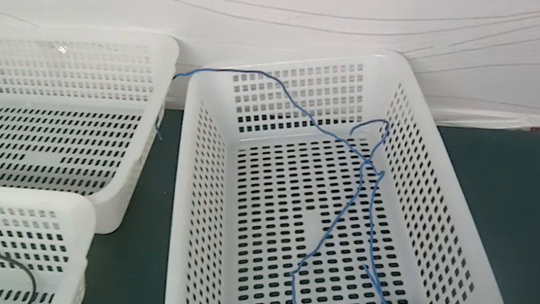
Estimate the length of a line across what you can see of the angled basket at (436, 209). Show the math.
Physical span: about 26.6 cm
Edges: (171, 229), (467, 207)
Span in the image = sqrt((467 - 171)^2 + (229 - 207)^2) = 297 px
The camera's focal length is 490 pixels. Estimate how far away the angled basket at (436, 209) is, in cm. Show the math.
Distance = focal length * physical span / span in the image = 490 * 26.6 / 297 = 43.9 cm
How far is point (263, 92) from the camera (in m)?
0.621
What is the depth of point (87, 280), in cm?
52.1
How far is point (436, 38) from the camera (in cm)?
60.8
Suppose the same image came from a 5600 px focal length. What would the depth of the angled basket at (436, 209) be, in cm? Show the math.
Distance = focal length * physical span / span in the image = 5600 * 26.6 / 297 = 501.5 cm
